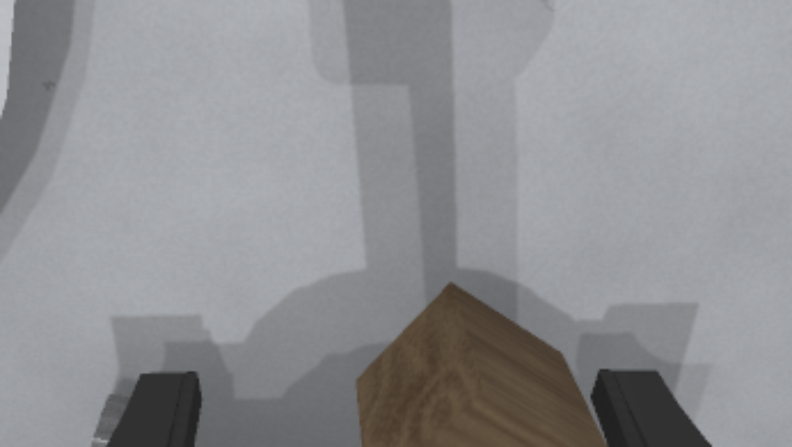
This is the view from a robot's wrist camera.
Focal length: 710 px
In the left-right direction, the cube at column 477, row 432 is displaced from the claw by 1 centimetre right.
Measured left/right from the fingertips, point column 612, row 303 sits 4 centimetres right.
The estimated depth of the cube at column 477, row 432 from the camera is 10 centimetres.
